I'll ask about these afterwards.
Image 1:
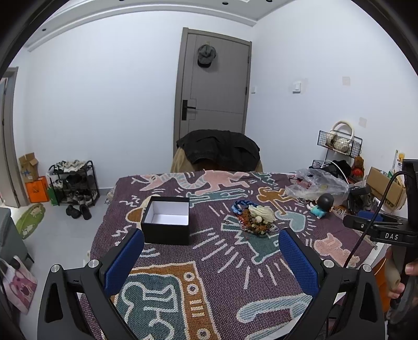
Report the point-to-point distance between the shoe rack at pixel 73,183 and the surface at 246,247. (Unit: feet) 6.4 feet.
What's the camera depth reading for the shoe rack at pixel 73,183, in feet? 4.5 feet.
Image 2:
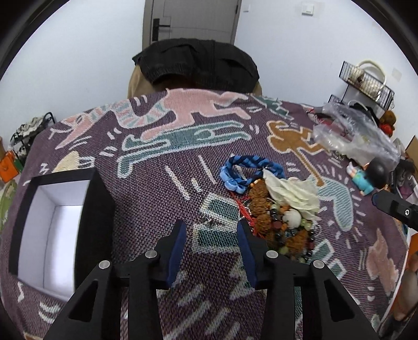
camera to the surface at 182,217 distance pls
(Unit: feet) 0.5 feet.
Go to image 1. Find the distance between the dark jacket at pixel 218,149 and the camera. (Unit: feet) 2.9 feet.
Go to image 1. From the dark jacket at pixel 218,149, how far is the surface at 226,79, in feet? 4.2 feet.
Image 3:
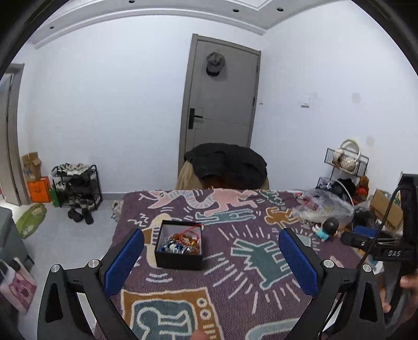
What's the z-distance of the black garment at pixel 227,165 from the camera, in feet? 2.9 feet.
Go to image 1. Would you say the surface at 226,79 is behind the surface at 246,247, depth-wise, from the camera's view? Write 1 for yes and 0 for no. 1
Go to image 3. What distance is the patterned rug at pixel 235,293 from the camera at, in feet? 0.9 feet.
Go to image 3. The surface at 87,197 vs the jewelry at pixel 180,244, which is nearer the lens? The jewelry at pixel 180,244.
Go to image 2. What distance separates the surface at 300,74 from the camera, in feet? 2.4 feet.
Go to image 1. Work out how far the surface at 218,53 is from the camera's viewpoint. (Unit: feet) 4.7 feet.
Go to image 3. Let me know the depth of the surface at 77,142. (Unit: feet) 4.5 feet.
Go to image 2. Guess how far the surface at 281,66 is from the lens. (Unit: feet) 2.7 feet.
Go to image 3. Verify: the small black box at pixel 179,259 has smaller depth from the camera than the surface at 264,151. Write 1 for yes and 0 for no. 1
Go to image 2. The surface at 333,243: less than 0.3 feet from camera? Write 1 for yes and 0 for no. 0
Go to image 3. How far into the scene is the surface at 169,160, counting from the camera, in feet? 6.0 feet.
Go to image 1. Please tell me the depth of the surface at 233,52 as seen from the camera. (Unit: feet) 4.8 feet.
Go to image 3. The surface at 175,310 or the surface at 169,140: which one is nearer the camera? The surface at 175,310.
